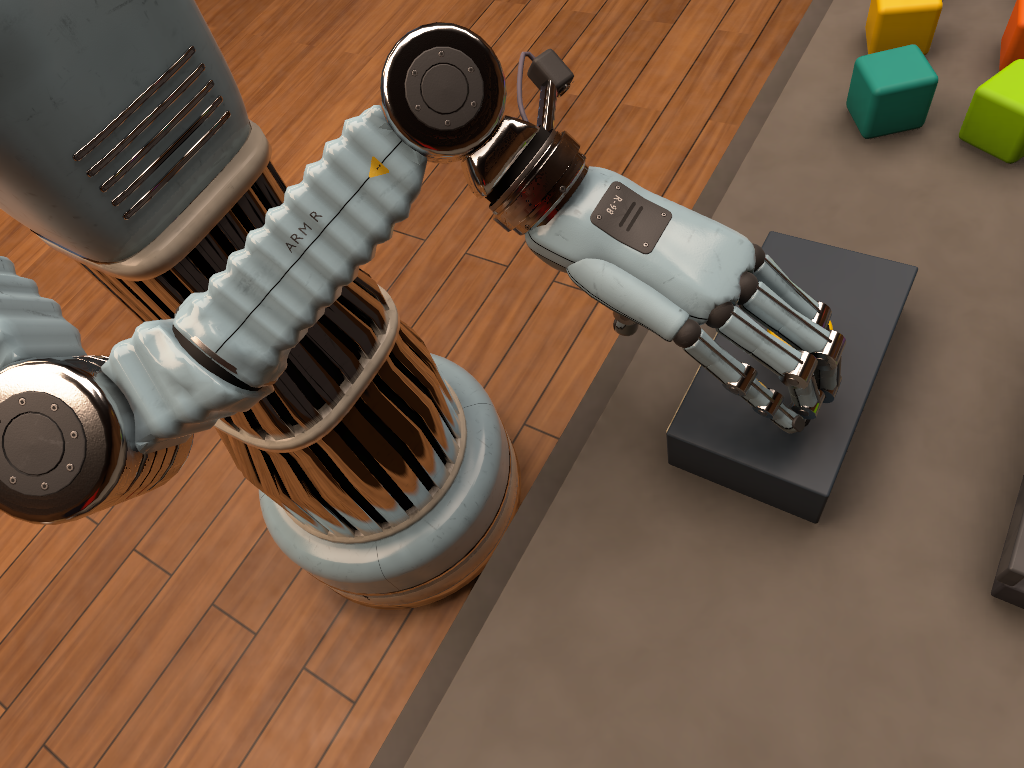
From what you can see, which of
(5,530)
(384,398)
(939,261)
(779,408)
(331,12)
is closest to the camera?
(779,408)

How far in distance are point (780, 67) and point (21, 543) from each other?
1812mm

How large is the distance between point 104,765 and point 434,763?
1221mm

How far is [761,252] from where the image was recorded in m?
0.416

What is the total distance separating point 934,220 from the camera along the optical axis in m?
0.600

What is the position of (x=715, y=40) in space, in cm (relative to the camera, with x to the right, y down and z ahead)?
(58.8, -99.3, 206.2)

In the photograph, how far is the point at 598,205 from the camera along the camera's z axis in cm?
40.5

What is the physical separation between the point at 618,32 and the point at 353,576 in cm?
180.6

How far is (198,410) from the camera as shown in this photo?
396 millimetres

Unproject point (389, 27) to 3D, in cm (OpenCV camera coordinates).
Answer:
(-42.3, -123.1, 246.4)

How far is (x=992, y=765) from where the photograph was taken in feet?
1.317

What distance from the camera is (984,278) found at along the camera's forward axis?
0.561 metres

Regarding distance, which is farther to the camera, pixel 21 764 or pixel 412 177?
pixel 21 764

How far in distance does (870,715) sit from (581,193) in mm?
353

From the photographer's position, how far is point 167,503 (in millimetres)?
1617

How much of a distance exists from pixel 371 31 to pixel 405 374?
6.144 feet

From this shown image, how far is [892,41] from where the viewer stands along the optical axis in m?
0.692

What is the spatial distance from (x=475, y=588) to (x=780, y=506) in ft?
0.789

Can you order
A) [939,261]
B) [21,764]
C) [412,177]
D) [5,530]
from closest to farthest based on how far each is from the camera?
[412,177] < [939,261] < [21,764] < [5,530]

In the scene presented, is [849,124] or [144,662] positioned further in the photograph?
[144,662]

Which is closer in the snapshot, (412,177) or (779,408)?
(412,177)

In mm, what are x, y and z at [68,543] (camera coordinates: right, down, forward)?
(-1005, 361, 1617)

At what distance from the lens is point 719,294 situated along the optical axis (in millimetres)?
396
